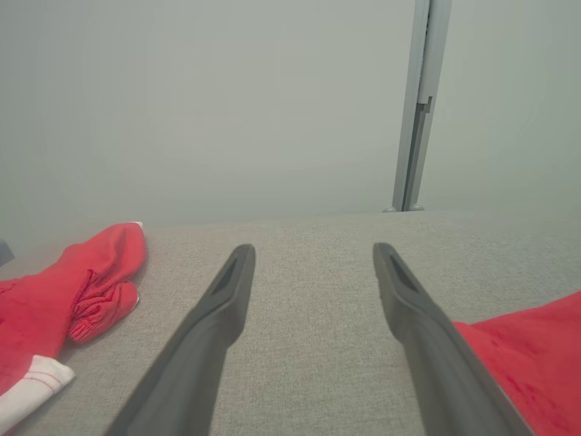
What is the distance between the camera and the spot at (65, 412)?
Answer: 196 millimetres
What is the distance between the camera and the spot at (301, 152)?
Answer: 679 millimetres
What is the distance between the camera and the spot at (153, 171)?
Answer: 682 millimetres
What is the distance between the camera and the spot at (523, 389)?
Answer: 153 millimetres
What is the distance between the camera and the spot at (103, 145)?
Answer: 653 millimetres
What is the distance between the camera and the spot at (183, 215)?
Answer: 728 millimetres
